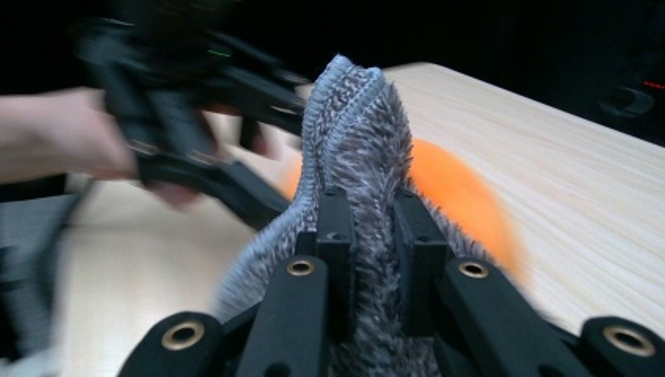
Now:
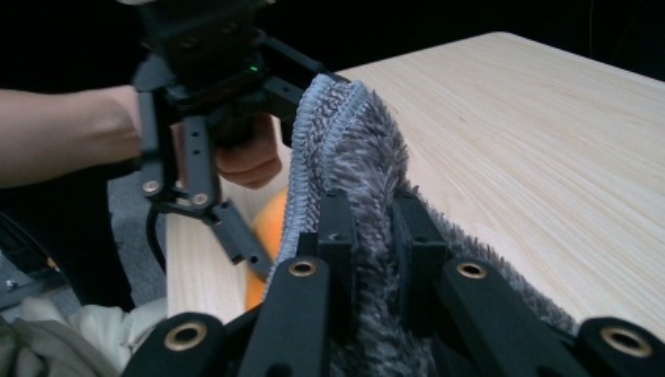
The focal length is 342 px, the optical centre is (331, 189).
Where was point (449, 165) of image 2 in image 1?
hidden
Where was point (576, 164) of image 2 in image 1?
[501, 182]
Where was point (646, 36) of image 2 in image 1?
[546, 79]
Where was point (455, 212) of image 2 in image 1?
hidden
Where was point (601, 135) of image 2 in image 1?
[520, 157]
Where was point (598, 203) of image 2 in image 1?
[523, 219]
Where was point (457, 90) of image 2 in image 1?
hidden
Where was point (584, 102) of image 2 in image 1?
[504, 127]
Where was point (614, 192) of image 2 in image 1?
[535, 208]
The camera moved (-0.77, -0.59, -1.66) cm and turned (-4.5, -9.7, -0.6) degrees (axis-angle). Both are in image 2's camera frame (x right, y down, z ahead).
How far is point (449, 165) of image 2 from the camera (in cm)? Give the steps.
Match in image 1: hidden, so can't triangulate
Depth ≈ 34.0 cm
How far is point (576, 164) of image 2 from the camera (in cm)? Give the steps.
Match in image 1: (501, 182)
Lens distortion: small
Without the rotation = (501, 182) rotated by (4.5, 9.7, 0.6) degrees = (582, 155)
Parallax in y = 155 - 164 = -9 px, too small to triangulate
Depth ≈ 32.2 cm
